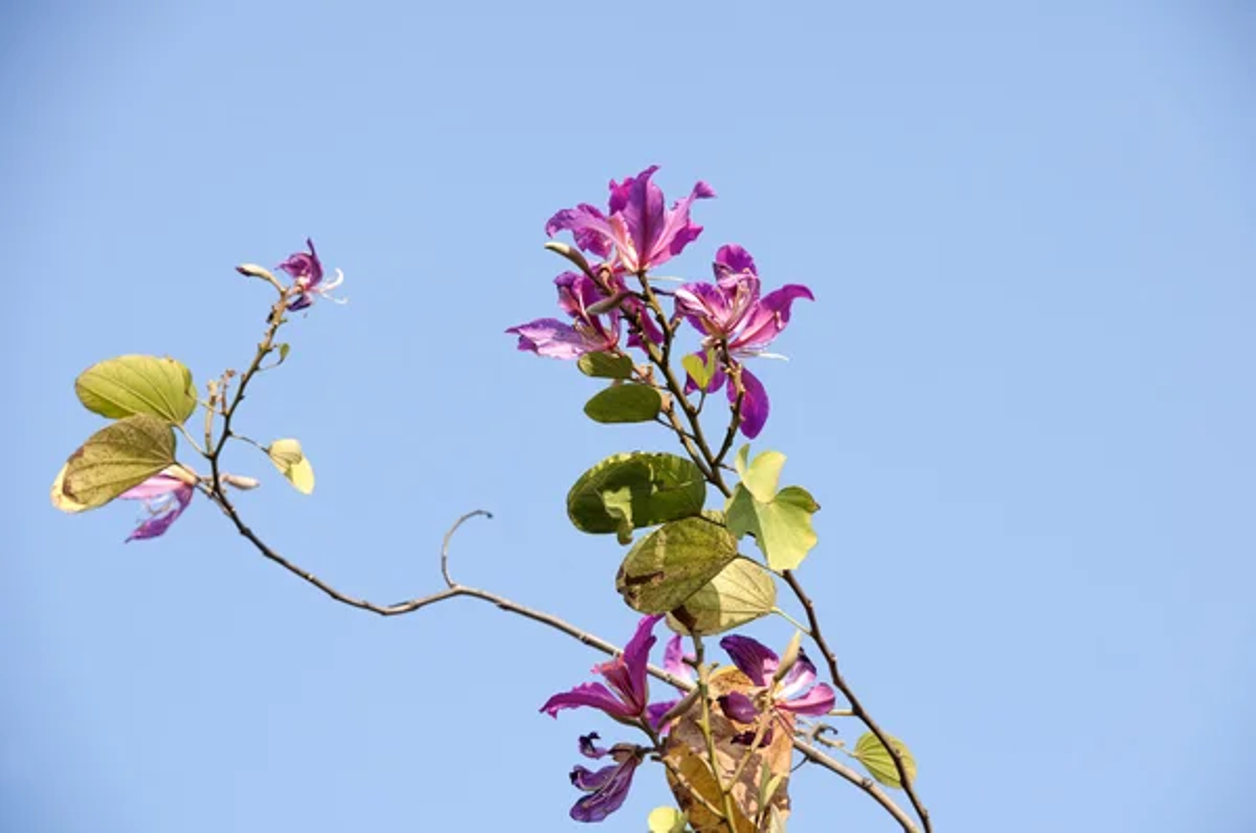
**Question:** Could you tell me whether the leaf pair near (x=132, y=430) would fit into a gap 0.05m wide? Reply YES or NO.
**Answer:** NO.

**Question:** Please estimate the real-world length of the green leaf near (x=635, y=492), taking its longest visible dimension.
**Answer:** 0.08m.

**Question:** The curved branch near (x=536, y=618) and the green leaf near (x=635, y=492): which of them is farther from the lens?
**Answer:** The curved branch.

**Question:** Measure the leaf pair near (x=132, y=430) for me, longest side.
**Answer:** 0.11m.

